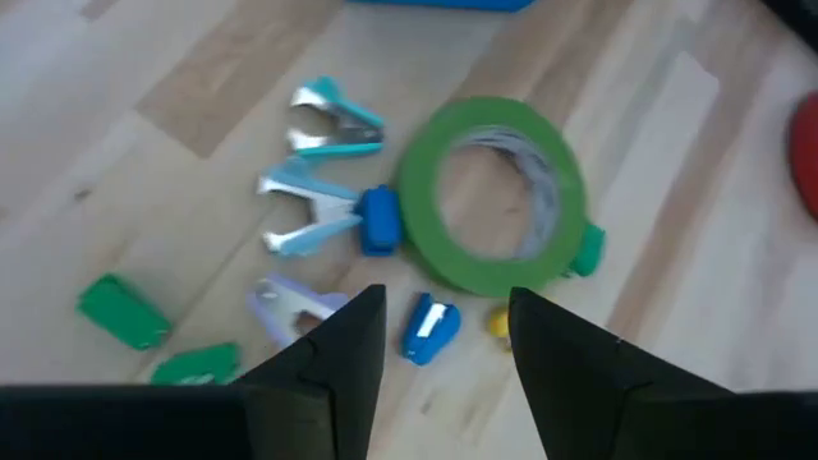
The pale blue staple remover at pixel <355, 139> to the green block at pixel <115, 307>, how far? About 5.7 in.
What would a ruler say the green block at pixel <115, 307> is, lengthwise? About 1.6 in.
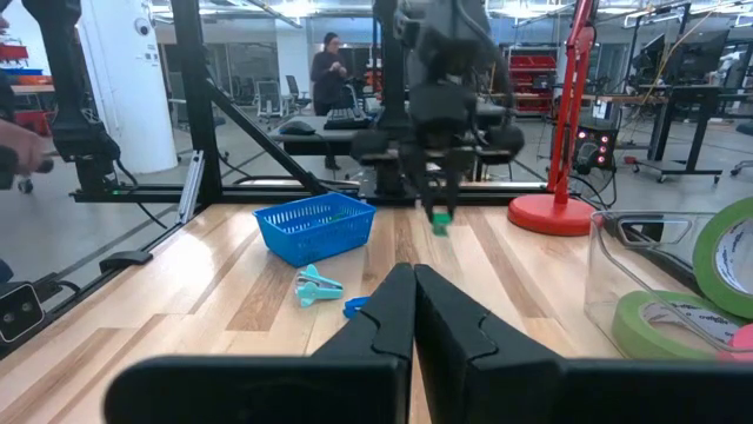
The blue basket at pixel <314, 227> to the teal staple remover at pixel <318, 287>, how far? About 3.8 in.
